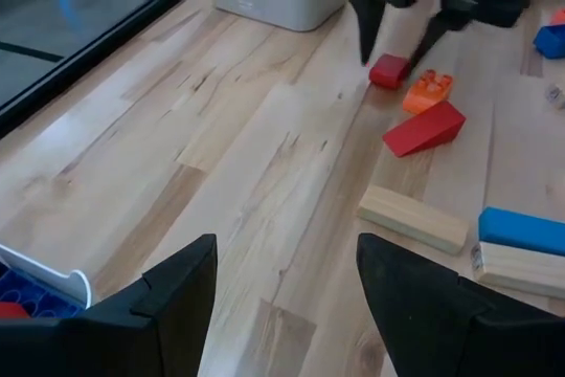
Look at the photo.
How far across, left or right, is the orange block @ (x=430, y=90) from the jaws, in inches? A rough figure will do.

6 in to the right

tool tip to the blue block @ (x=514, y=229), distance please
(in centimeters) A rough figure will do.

21 cm

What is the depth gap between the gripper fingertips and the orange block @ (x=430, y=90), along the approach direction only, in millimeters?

243 mm

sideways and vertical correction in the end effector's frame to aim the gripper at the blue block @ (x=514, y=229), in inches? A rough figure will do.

7 in to the right and 2 in down

